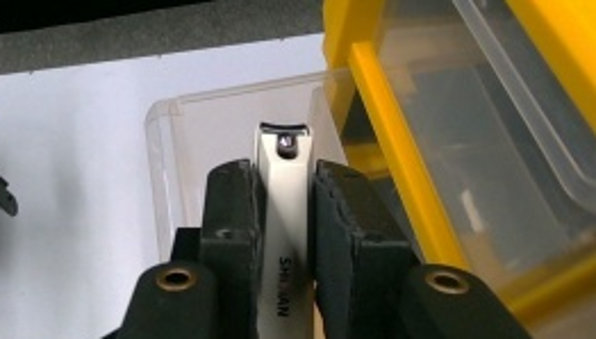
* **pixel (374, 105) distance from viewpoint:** 0.206 m
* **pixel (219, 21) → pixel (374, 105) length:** 1.110 m
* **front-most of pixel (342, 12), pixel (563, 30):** pixel (563, 30)
